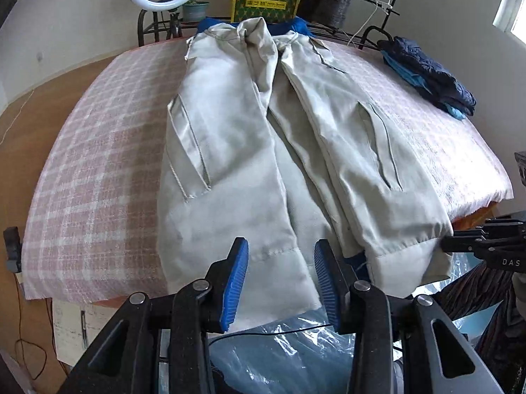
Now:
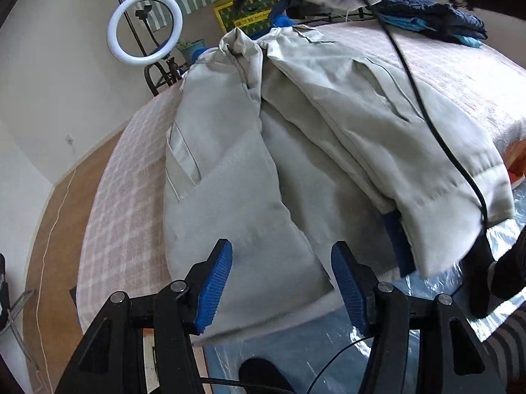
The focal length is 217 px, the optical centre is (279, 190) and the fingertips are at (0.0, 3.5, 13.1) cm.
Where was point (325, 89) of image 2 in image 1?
[331, 129]
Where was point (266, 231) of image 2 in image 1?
[276, 252]
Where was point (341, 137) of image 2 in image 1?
[336, 184]
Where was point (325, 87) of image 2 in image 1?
[331, 127]
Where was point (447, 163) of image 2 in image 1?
[407, 229]
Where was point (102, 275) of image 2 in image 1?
[59, 240]
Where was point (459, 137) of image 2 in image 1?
[423, 210]
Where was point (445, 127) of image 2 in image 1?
[414, 198]
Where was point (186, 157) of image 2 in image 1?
[192, 149]
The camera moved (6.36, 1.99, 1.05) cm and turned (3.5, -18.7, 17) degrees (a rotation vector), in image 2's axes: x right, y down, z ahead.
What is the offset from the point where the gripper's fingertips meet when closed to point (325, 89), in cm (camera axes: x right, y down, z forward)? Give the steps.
Same point in image 1: (331, 129)
Lens distortion: large, but it has little effect on this depth
Corrected for the turn = (331, 129) rotated by (-3.5, 18.7, -17) degrees = (390, 111)
Parallax in x = 390 - 325 = 65 px
Pixels from centre = 390 - 279 = 111 px
Depth = (focal length * move right - pixels from centre * move ahead) / parallax = (217 * 6.36 - 111 * 1.05) / 65 = (1380.12 - 116.55) / 65 = 1263.57 / 65 = 19.4 cm
Right of the camera ≈ 4.5 cm
Down from the camera ≈ -10.0 cm
From the fingertips = (right, down, depth) - fingertips = (4.5, -10.0, 19.4) - (0.0, 3.5, 13.1) = (4.5, -13.5, 6.3) cm
Between the fingers? no
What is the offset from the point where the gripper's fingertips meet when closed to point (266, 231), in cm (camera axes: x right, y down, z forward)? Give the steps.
Same point in image 1: (276, 252)
Lens distortion: small
Corrected for the turn = (276, 252) rotated by (-3.5, 18.7, -17) degrees = (371, 258)
Parallax in x = 371 - 266 = 105 px
Pixels from centre = 371 - 279 = 92 px
Depth = (focal length * move right - pixels from centre * move ahead) / parallax = (217 * 6.36 - 92 * 1.05) / 105 = (1380.12 - 96.6) / 105 = 1283.52 / 105 = 12.2 cm
Right of the camera = (x - centre x) * depth / focal length = (266 - 279) * 12.2 / 217 = -0.7 cm
Down from the camera = (y - centre y) * depth / focal length = (231 - 190) * 12.2 / 217 = 2.3 cm
From the fingertips = (right, down, depth) - fingertips = (-0.7, 2.3, 12.2) - (0.0, 3.5, 13.1) = (-0.7, -1.2, -0.9) cm
Between the fingers? maybe
